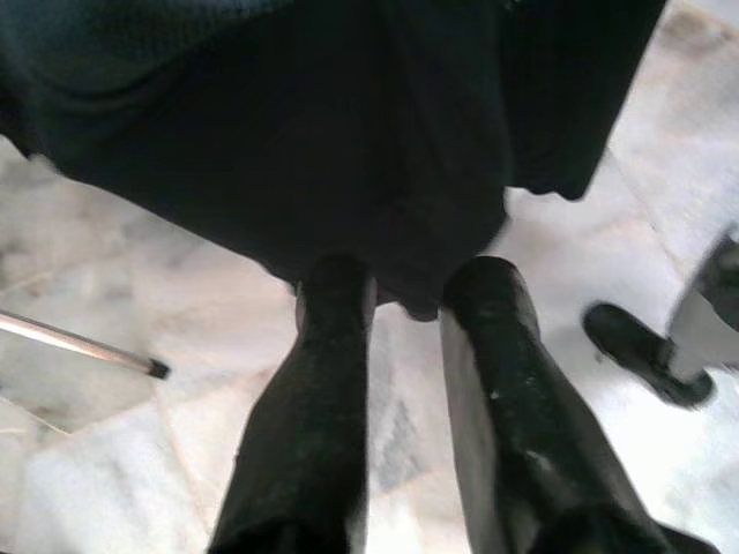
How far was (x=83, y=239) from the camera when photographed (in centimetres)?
90.1

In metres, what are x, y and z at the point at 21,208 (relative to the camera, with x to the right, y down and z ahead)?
(-0.728, -0.145, 0.944)

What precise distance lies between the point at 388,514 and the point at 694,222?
647 mm

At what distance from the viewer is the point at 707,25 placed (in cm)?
81.2

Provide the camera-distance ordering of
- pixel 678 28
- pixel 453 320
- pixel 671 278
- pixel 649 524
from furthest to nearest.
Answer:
1. pixel 678 28
2. pixel 671 278
3. pixel 453 320
4. pixel 649 524

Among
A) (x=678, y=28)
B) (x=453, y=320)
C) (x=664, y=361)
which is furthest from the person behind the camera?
(x=678, y=28)

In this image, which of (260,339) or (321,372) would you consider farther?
(260,339)

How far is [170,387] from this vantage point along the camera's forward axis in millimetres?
786

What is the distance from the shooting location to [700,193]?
72.8cm

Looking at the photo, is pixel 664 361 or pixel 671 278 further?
pixel 671 278

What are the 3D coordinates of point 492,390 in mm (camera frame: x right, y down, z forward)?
(17, 16, 65)

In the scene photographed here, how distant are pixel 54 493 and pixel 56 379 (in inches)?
7.70

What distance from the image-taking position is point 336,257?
3.72 inches

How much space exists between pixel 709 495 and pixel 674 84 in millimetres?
648

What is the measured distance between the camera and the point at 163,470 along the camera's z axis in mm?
750

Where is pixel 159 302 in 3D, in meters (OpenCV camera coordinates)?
(-0.388, 0.045, 0.836)

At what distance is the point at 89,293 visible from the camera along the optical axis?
86.8 cm

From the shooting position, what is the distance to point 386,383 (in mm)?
724

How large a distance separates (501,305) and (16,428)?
3.405 ft

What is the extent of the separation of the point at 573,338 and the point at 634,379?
0.325 ft

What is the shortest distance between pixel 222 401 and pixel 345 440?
76.7 centimetres

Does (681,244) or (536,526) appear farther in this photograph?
(681,244)

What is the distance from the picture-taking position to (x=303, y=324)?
78 mm
